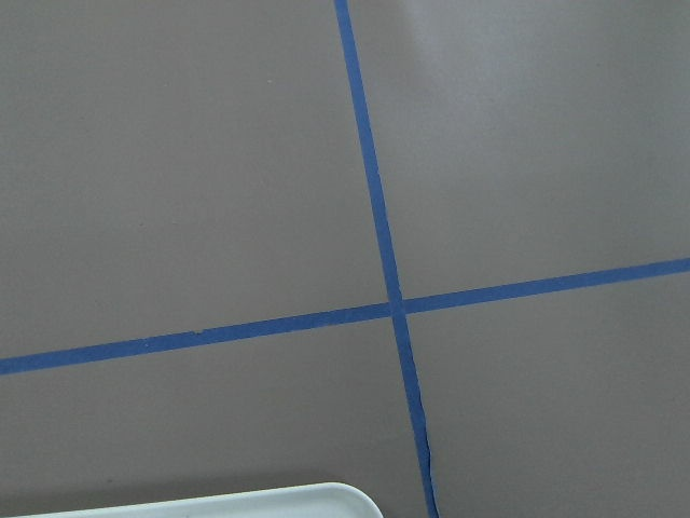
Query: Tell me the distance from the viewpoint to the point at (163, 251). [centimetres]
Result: 34.0cm
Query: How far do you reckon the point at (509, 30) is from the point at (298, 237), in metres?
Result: 0.249m
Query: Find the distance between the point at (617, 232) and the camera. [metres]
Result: 0.376m
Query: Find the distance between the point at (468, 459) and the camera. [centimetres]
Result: 32.6cm
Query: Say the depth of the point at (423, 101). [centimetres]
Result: 38.8cm
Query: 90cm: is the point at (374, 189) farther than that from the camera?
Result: No
